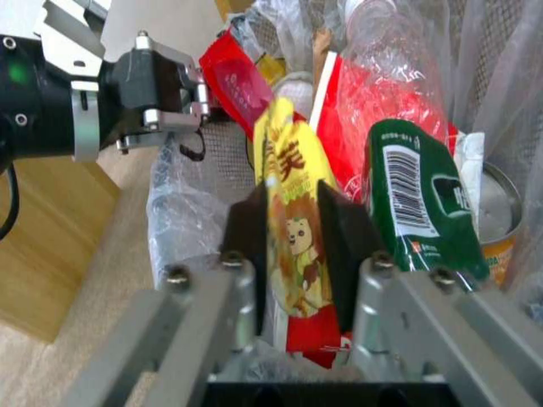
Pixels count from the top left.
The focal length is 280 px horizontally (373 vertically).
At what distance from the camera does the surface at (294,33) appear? The distance from the camera to the surface at (294,33) is 21.2 cm.
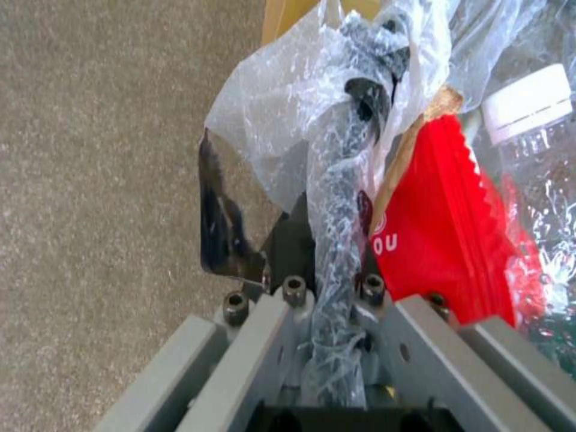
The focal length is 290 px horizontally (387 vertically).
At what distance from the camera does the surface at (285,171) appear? The distance from the camera to the surface at (285,171) is 13.7 cm.
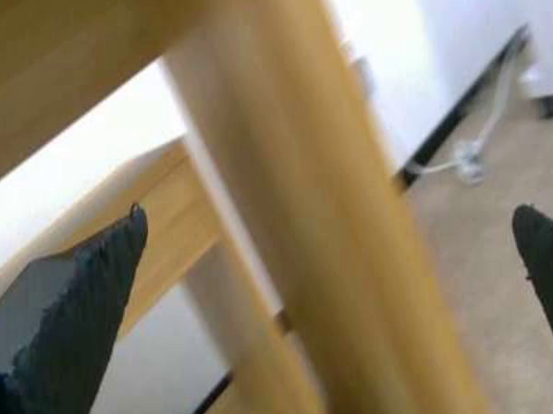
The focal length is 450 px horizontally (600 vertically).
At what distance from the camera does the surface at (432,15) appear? The distance from the camera to the surface at (432,15) is 134.3 cm.
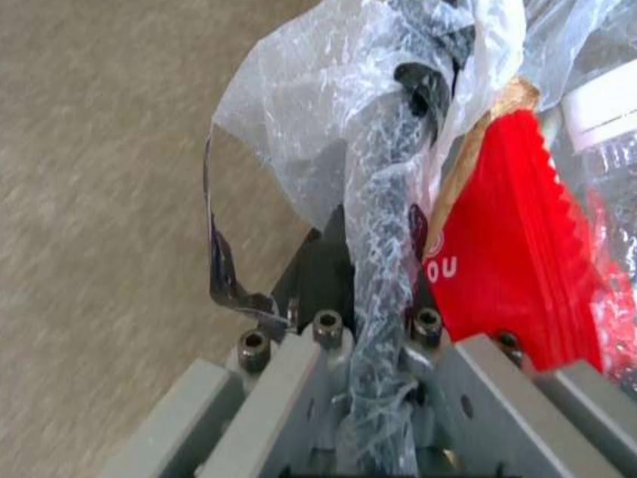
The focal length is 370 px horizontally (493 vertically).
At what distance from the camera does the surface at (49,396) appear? The distance from the camera to the surface at (49,396) is 28.4 cm.
